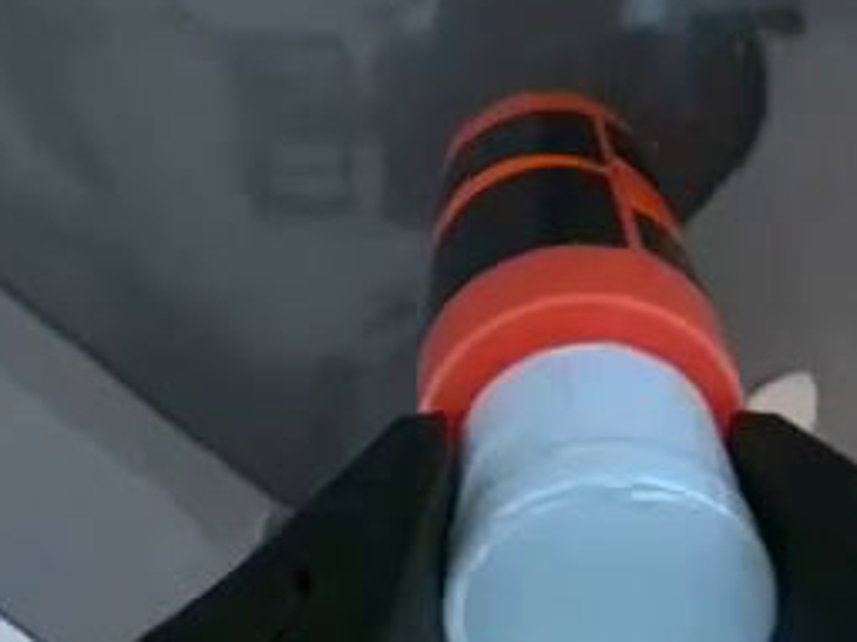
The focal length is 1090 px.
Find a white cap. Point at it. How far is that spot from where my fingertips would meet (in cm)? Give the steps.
Where the fingertips would meet: pixel (574, 452), depth ≈ 10.9 cm
White cap: pixel (609, 610), depth ≈ 8.2 cm
Forward = object depth − fingertip depth = 8.2 − 10.9 = -2.7 cm
Right of the fingertips ≈ 0.0 cm
Down from the fingertips ≈ 0.7 cm
Total distance = √(forward² + right² + down²) = √((-2.7)² + 0.0² + 0.7²) = 2.8 cm
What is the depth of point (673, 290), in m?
0.104
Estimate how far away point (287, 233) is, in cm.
18.4
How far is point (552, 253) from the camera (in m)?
0.108
